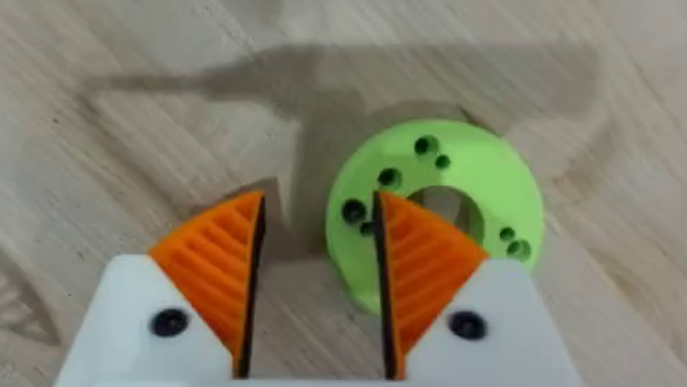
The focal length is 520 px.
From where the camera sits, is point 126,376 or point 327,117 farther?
point 327,117

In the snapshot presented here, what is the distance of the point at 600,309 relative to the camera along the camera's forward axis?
250 millimetres

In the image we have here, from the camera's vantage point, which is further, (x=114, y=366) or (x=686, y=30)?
(x=686, y=30)

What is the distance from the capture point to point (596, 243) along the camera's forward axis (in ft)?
0.800

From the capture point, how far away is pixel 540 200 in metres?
0.217

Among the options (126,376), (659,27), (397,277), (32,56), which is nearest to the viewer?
(126,376)

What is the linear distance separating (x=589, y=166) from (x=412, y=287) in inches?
4.71

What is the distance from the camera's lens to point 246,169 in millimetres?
223

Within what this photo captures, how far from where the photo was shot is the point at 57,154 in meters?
0.215

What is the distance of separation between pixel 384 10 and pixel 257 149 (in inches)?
3.08

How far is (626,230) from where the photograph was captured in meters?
0.244

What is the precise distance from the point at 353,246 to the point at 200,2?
118 mm

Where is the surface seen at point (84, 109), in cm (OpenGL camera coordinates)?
(-10.9, 3.6, -21.2)

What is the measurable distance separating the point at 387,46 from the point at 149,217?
126 mm

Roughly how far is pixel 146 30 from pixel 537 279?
203 mm

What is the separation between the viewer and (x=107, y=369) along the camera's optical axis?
12.0 cm

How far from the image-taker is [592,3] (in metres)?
0.224

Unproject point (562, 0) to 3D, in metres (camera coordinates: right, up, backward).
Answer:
(0.090, 0.080, -0.223)

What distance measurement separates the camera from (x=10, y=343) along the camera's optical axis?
22.8 cm

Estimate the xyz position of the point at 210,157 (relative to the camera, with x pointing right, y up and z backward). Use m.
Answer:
(-0.057, 0.015, -0.221)

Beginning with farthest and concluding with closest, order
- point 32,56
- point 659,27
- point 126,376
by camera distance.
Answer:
point 659,27, point 32,56, point 126,376

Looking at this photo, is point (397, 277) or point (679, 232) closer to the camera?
point (397, 277)

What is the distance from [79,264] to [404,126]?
153mm
